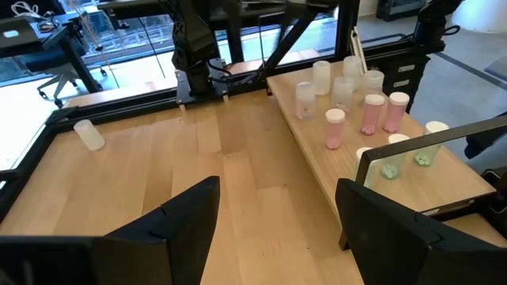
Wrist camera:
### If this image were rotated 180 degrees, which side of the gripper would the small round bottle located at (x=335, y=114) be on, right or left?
left

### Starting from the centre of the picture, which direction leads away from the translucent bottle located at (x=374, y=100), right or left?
left

